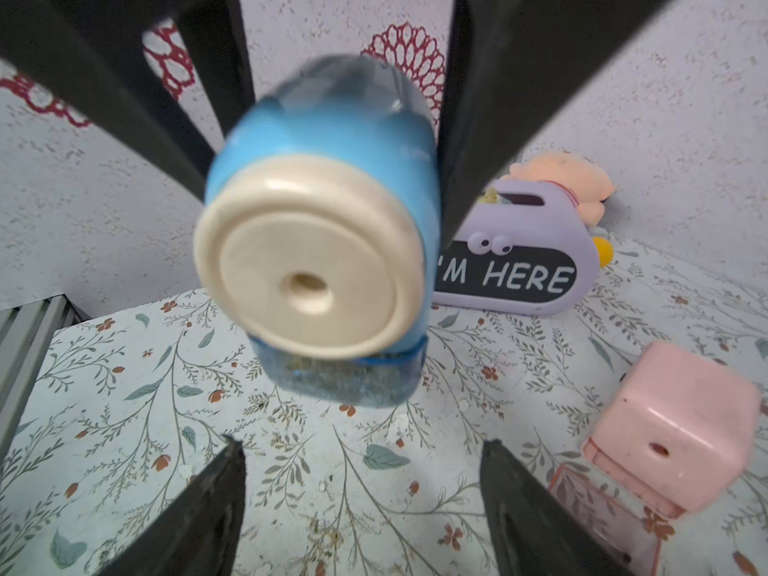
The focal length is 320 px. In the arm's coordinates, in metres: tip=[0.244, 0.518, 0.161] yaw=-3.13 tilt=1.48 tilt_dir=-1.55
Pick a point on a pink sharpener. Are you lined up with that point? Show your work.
Pink sharpener: pixel (671, 440)
Where the gripper would land if lowered straight down: (366, 466)
Error right in the picture ≈ 0.152 m
Error up in the picture ≈ 0.047 m
Picture right, in the arm's axes = (cos(yaw), sin(yaw)) = (cos(-3.13), sin(-3.13)) = (-1.000, -0.012)
Picture up, in the arm's axes = (-sin(yaw), cos(yaw)) = (0.012, -1.000)
Move = error right × picture right + error up × picture up = 0.152 × (-1.000, -0.012) + 0.047 × (0.012, -1.000) = (-0.151, -0.049) m
Goal = tip + move = (0.244, 0.518) + (-0.151, -0.049) = (0.093, 0.469) m
Distance to move = √((-0.151)² + (-0.049)²) = 0.159 m
Lined up (within 0.02 m)? 0.159 ≥ 0.02, so no
